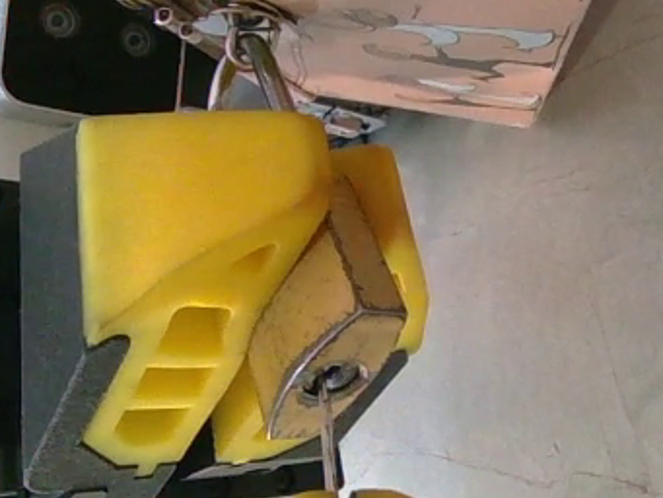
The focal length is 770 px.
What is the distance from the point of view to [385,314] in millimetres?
95

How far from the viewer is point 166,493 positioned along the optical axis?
14.7cm

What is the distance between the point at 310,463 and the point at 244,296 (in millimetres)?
77

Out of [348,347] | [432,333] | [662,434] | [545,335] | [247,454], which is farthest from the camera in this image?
[432,333]

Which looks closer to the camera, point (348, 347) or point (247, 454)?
point (348, 347)

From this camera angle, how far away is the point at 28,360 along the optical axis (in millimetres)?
122

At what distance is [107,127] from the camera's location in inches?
4.26

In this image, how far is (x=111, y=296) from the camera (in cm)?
9.9

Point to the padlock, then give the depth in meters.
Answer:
[321, 314], 0.097 meters

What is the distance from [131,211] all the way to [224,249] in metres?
0.015

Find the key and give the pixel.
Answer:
(329,446)

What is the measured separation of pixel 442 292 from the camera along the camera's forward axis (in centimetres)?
28.7

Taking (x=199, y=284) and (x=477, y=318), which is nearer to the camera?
(x=199, y=284)

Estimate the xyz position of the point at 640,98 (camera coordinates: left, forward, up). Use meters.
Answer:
(-0.080, 0.195, 0.039)

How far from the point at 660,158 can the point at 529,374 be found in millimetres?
74

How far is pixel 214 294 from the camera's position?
0.101 metres

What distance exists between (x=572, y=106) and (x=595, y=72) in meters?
0.013

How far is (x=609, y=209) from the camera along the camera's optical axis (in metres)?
0.200

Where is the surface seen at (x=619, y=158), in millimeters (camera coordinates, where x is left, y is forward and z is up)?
(-76, 200, 24)
